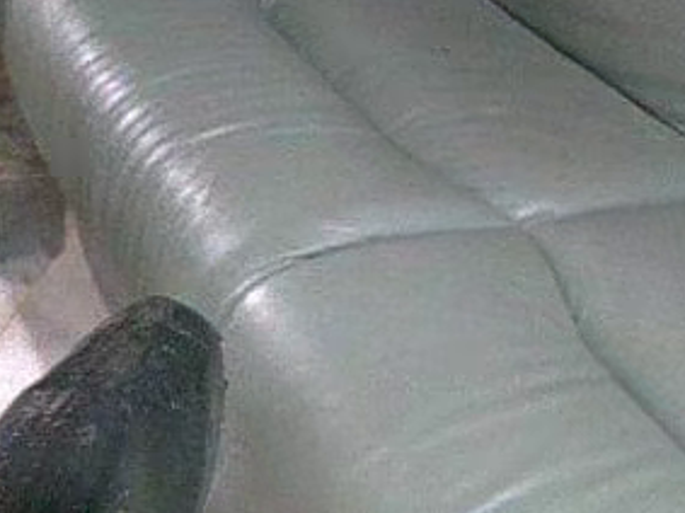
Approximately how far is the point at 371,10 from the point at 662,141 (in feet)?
1.007

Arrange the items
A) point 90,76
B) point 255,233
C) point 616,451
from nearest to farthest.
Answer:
point 616,451 < point 255,233 < point 90,76

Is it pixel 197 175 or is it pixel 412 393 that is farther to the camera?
pixel 197 175

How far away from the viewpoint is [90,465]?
2.75 inches

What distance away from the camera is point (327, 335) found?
606 millimetres

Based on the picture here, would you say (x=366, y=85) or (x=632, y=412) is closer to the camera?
(x=632, y=412)

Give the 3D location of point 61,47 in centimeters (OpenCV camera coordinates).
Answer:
(-24.8, -18.5, 89.0)

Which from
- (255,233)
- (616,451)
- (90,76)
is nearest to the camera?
(616,451)

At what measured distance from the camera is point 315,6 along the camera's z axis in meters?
0.951

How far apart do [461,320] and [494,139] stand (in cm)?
25.2

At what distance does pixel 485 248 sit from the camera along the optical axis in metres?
0.702

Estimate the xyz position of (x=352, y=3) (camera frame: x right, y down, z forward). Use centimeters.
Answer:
(1.1, -24.7, 96.8)

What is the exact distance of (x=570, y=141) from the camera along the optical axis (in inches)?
33.40

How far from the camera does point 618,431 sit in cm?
56.4

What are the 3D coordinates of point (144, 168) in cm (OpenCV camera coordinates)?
(-15.1, -6.6, 76.5)

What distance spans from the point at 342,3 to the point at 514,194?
30.5 centimetres

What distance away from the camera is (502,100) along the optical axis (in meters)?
0.876

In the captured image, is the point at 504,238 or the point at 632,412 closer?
the point at 632,412

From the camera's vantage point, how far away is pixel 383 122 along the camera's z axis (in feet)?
2.708

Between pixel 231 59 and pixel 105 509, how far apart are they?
0.789m

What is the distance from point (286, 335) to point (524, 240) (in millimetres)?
210

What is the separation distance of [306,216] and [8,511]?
0.617m

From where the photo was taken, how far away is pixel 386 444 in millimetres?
548
